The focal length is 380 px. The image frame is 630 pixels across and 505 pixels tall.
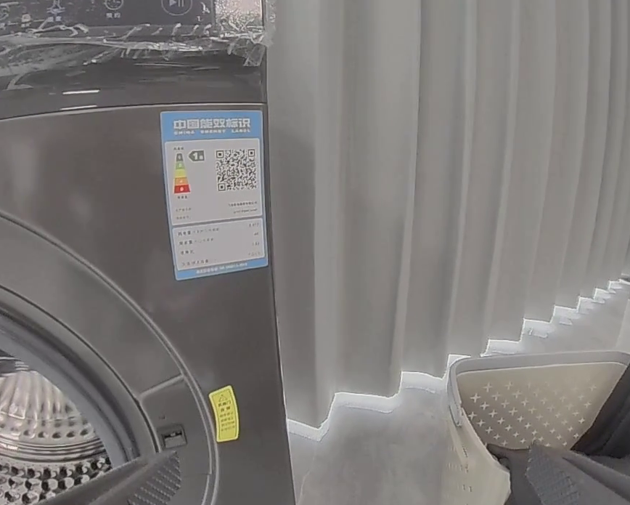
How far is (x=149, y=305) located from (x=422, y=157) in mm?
809

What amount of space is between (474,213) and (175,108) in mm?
982

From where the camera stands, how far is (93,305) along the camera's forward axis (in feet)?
0.776

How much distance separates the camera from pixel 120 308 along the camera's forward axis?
0.798ft

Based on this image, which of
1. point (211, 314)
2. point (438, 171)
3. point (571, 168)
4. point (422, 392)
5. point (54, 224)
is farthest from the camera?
point (571, 168)

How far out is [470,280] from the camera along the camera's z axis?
1090 millimetres

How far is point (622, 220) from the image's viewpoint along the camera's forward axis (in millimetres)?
1517

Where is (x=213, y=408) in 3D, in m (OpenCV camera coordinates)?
(-0.083, 0.125, 0.288)

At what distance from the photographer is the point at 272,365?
0.299 metres

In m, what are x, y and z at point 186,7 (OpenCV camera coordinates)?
(-0.080, -0.149, 0.202)

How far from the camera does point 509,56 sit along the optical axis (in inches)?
35.24

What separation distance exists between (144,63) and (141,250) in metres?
0.116

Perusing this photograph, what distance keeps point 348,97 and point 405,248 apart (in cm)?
37.3

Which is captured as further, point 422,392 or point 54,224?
point 422,392

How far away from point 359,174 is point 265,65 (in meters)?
0.623

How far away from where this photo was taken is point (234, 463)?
30.9cm

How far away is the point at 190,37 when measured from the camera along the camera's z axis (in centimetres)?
20.5

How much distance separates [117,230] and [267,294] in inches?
4.51

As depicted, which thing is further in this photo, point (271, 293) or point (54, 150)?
point (271, 293)

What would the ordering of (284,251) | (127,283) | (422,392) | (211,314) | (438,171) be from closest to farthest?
(127,283) < (211,314) < (284,251) < (438,171) < (422,392)

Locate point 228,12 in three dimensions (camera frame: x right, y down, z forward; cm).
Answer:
(-5.6, -15.0, 21.2)

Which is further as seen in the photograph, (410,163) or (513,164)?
(513,164)

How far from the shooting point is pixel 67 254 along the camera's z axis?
0.721 feet
